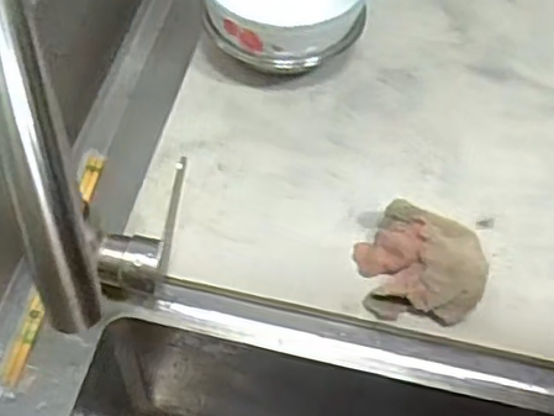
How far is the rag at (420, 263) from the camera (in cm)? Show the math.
Edge pixels: (354, 263), (487, 263)
Real size ≈ 10.2 cm
Size in pixels = 487 − 354 = 133 px
Focal length ≈ 740 px
Depth = focal length × real size / size in pixels = 740 × 10.2 / 133 = 56.8 cm
